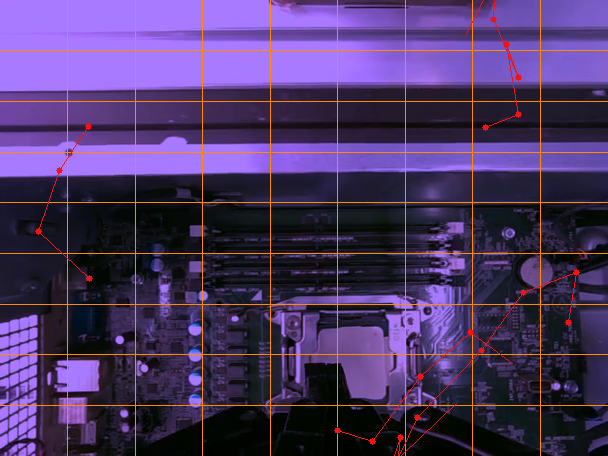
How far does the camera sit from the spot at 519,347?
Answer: around 9.0 inches
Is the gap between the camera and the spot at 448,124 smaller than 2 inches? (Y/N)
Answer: N
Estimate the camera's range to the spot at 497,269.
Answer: around 9.1 inches
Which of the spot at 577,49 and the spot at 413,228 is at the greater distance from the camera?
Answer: the spot at 577,49
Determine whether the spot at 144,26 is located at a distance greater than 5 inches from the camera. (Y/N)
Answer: Y
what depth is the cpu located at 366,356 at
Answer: around 8.6 inches
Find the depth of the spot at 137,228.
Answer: around 9.0 inches
